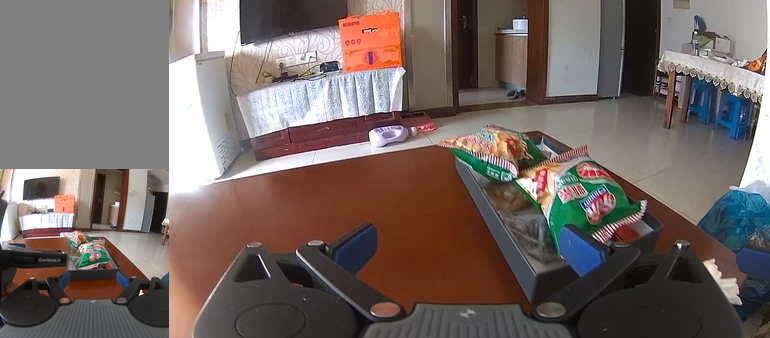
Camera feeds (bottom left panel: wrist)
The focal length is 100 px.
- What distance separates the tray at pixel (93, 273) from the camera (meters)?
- ~0.295 m
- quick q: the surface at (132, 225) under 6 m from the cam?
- yep
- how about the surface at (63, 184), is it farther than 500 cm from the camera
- nope
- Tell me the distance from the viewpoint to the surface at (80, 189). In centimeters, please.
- ~199.3 cm
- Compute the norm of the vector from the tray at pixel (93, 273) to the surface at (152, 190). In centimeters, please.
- ~559.5 cm
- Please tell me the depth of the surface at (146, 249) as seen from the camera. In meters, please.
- ~1.723 m
